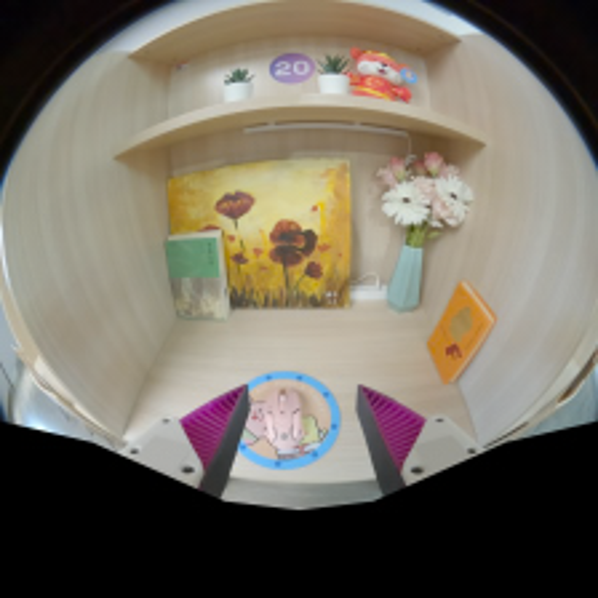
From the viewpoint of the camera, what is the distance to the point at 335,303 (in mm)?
636

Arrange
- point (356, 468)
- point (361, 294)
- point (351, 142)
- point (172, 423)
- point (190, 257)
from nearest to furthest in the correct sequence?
point (172, 423), point (356, 468), point (351, 142), point (190, 257), point (361, 294)

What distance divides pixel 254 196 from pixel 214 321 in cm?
35.9

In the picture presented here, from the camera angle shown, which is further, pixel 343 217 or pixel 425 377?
pixel 343 217

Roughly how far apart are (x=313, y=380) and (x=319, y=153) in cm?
53.9

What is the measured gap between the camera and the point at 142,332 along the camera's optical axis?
1.547ft

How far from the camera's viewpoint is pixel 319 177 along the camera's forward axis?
0.50 metres

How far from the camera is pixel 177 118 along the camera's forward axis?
0.838ft

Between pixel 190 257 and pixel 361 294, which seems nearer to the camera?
pixel 190 257

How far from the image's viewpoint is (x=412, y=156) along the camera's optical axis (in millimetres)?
448

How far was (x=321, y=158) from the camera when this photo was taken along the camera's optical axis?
0.48 metres

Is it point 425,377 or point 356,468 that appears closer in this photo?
point 356,468

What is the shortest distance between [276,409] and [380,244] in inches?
20.78

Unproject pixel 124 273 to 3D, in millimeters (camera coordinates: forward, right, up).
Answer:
(402, -384, 54)

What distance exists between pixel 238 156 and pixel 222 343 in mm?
490

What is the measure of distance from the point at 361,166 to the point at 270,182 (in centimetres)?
23.8

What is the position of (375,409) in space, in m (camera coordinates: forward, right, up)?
(0.114, 0.042, -0.062)

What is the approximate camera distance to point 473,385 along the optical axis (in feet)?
1.15

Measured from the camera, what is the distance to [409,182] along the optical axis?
1.426 feet

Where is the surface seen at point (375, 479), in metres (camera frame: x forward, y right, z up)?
(0.284, 0.126, -0.303)

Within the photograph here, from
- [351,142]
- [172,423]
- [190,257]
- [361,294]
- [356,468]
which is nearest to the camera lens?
[172,423]

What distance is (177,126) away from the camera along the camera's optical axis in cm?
26.5

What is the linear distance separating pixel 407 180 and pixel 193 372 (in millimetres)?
663
